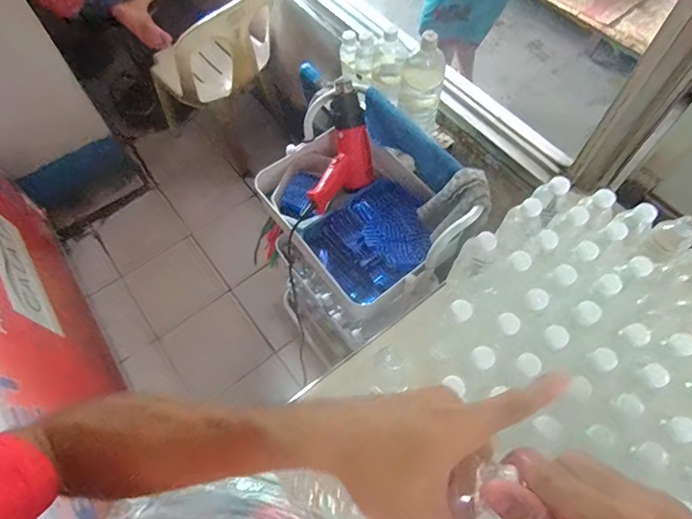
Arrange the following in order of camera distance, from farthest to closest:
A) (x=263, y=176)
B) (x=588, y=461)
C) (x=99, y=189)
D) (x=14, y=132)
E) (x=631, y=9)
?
(x=631, y=9)
(x=99, y=189)
(x=14, y=132)
(x=263, y=176)
(x=588, y=461)

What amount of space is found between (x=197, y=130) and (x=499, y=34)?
1.734 metres

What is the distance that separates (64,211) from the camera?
1.732 m

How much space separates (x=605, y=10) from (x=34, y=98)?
102.20 inches

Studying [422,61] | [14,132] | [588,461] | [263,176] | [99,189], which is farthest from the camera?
[99,189]

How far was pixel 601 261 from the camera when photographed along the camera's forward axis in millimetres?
710

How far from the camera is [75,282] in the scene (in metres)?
1.670

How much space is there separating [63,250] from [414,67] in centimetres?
148.5

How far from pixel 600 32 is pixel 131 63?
229.9 cm

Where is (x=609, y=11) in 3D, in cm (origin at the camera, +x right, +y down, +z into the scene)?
(133.0, -125.4, 226.6)

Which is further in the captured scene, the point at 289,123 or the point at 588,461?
the point at 289,123

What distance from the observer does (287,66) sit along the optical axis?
5.297ft

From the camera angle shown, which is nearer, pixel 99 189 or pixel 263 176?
pixel 263 176

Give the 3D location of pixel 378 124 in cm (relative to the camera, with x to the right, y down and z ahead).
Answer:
(7.4, -30.4, 101.0)

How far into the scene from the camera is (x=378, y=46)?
93.2cm

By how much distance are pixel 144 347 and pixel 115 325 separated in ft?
0.465

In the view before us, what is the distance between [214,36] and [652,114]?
115.4cm

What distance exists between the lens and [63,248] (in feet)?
5.540

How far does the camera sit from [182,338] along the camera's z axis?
1623 millimetres

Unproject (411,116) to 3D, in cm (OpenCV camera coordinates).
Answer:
(14.2, -30.7, 96.5)

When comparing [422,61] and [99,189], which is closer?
[422,61]

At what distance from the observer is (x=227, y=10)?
1252 mm

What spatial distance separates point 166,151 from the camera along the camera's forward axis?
188.7cm
